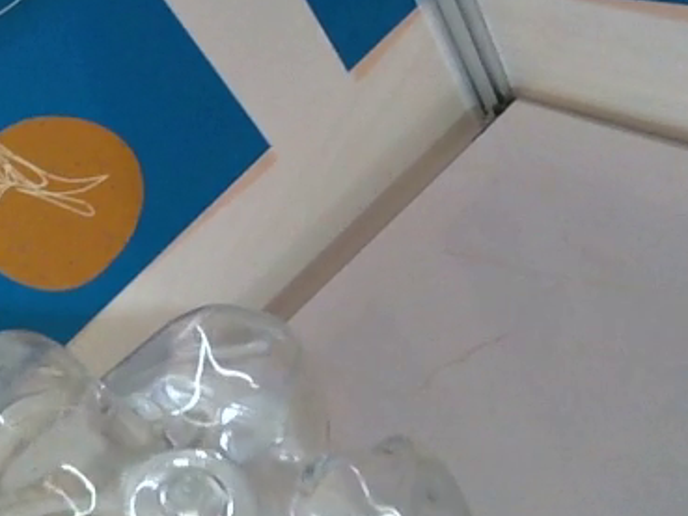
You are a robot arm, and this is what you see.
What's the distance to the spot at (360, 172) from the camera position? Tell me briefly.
The camera is 81.3 cm from the spot at (360, 172).
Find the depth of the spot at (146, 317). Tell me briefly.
Approximately 72.9 cm.
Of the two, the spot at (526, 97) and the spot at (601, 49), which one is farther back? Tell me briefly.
The spot at (526, 97), it's more distant.
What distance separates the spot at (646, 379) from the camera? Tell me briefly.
It's roughly 54.7 cm from the lens.
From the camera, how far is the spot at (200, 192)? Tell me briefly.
Maybe 71.2 cm.
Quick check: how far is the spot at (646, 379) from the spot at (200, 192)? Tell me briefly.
About 42.0 cm apart.
